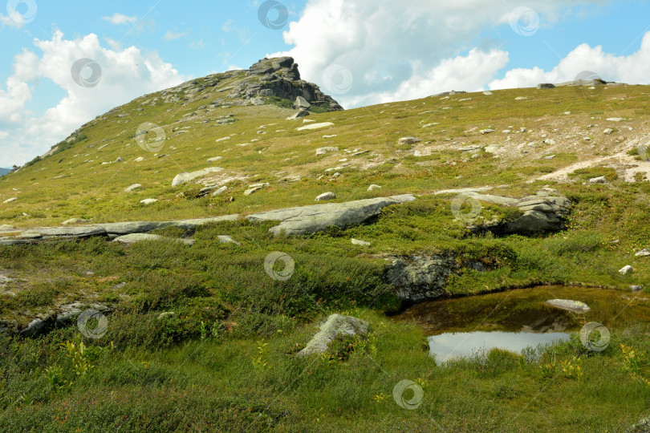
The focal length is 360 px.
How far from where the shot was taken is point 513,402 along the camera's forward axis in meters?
7.07

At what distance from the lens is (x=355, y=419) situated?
20.4 ft

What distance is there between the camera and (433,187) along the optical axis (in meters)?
25.6

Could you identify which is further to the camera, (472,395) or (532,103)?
(532,103)

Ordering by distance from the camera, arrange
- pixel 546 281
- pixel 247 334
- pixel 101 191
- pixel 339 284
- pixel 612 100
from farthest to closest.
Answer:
1. pixel 612 100
2. pixel 101 191
3. pixel 546 281
4. pixel 339 284
5. pixel 247 334

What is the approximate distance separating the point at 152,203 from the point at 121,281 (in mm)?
20230

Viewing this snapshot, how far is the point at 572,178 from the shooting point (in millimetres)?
24266

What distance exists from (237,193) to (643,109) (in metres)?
43.7

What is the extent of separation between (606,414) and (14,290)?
13025 millimetres

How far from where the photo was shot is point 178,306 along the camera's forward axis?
9891 mm

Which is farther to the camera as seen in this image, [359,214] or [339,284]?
[359,214]

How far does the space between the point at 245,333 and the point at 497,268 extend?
38.0 feet

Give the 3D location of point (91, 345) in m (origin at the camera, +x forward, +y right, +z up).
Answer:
(7.61, -4.99, -2.77)

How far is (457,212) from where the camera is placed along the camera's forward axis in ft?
65.0

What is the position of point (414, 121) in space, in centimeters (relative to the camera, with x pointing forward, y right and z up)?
(5350, 1344, 1428)

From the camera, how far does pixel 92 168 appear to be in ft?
184

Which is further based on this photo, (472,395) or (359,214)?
(359,214)

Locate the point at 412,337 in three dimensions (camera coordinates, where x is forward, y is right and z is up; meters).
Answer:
(10.50, 2.59, -3.56)

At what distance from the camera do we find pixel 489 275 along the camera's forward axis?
1527 cm

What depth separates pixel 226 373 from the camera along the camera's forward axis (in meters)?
7.58

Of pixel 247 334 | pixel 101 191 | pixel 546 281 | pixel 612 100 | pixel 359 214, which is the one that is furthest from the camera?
pixel 612 100

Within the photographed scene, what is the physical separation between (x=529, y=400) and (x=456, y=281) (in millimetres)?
7848

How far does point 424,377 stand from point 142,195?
31989mm
